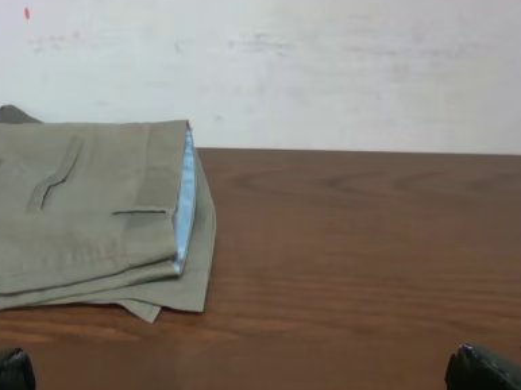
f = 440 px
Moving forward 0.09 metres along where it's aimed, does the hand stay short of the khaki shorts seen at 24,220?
yep
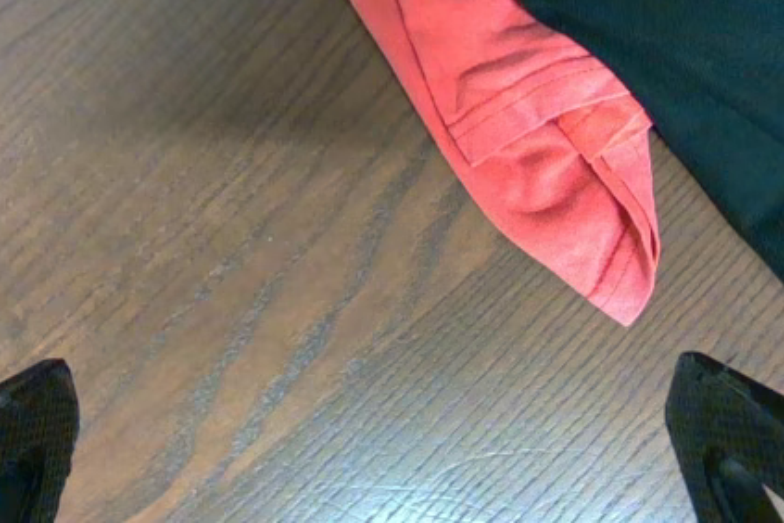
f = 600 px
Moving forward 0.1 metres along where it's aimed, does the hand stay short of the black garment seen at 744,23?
yep
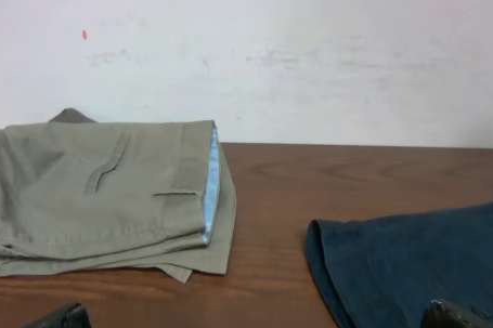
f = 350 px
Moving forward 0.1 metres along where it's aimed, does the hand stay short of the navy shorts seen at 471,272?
yep
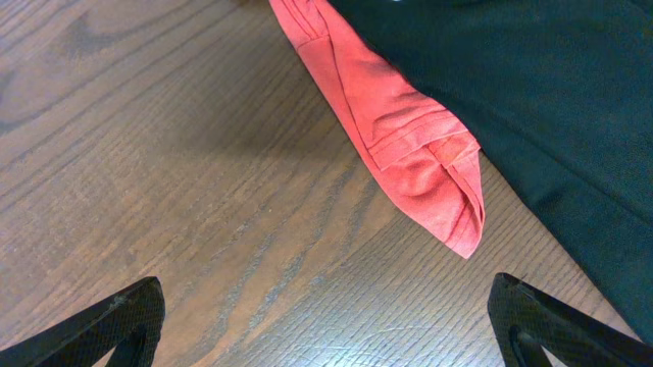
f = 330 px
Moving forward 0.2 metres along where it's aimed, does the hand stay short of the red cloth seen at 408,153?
nope
